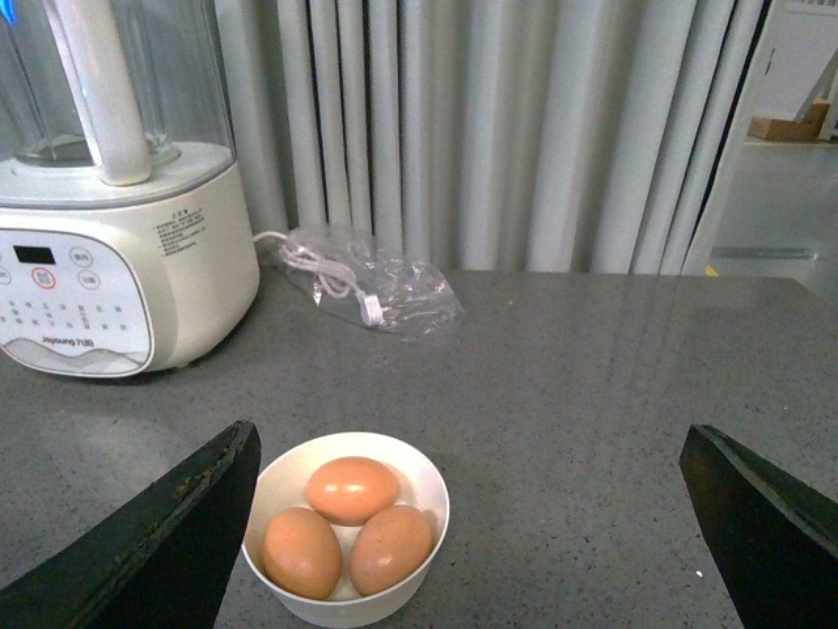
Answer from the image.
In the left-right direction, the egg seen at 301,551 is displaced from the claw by 7.1 centimetres left.
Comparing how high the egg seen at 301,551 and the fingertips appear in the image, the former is lower.
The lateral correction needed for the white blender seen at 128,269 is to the left.
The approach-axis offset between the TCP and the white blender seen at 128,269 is 28.0 centimetres.
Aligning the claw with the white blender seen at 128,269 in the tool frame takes 22.8 centimetres left and 9.2 centimetres down.
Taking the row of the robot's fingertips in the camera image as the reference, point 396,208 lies above it.
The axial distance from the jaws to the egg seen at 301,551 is 10.2 centimetres.
